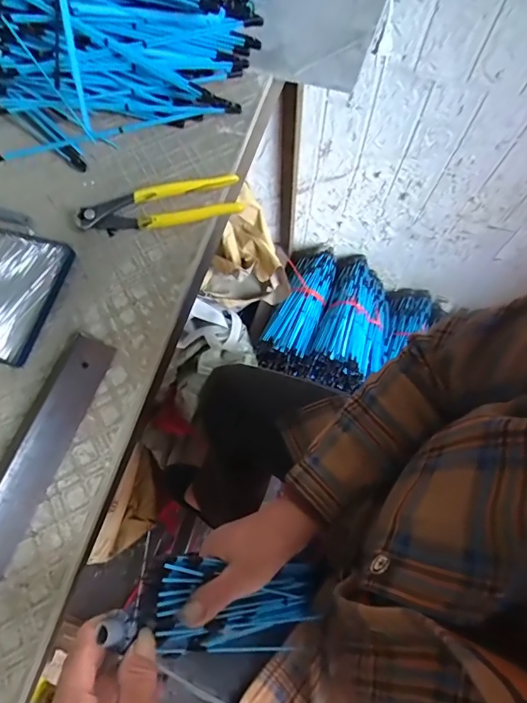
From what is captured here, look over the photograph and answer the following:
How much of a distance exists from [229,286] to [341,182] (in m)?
0.34

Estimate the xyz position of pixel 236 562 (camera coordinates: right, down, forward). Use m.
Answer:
(-0.021, 0.165, 0.338)

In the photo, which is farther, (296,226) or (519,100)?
(296,226)

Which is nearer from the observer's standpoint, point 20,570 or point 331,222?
point 20,570

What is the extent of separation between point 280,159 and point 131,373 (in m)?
0.66

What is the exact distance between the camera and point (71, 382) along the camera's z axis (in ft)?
1.22

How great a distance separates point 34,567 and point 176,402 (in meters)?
0.71

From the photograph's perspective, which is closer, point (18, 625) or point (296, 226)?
point (18, 625)

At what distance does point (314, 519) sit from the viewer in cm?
35.5

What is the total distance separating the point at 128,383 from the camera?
0.39 m

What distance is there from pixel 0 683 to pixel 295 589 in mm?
253

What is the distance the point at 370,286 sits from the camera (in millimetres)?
1063

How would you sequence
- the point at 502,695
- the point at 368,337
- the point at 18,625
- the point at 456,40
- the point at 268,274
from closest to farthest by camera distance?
the point at 502,695 → the point at 18,625 → the point at 456,40 → the point at 268,274 → the point at 368,337

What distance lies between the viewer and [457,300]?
1.12 metres

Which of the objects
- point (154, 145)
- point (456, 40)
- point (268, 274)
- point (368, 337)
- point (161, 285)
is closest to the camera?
point (161, 285)

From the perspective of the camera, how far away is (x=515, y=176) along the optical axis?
2.375 feet

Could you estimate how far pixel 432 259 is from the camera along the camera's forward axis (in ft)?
3.27

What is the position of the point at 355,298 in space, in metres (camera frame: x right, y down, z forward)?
(0.214, -0.124, 1.008)

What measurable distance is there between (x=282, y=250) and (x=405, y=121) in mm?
507

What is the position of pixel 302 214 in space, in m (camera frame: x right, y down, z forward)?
(0.092, -0.322, 1.019)

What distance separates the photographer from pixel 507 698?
0.16 m

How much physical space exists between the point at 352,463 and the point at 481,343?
5.56 inches

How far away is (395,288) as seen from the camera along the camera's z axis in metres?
1.16
